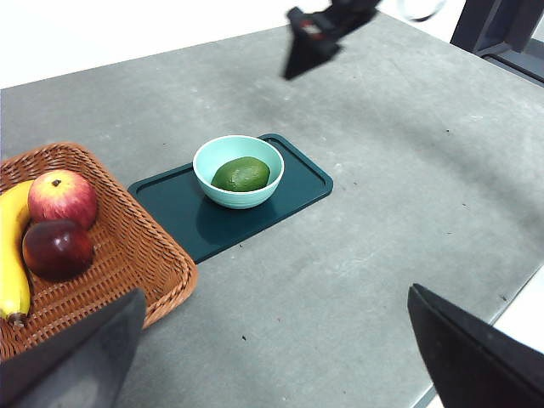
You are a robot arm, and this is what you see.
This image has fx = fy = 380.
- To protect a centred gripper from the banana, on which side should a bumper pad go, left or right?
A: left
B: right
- A
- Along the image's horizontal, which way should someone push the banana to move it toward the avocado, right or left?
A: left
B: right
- B
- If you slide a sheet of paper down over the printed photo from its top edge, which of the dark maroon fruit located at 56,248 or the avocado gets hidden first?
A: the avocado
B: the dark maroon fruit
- A
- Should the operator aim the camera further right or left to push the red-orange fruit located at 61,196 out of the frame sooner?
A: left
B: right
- B
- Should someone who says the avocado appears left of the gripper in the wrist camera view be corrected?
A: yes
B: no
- B
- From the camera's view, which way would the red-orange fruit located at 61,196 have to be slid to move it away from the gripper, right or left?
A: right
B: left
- B
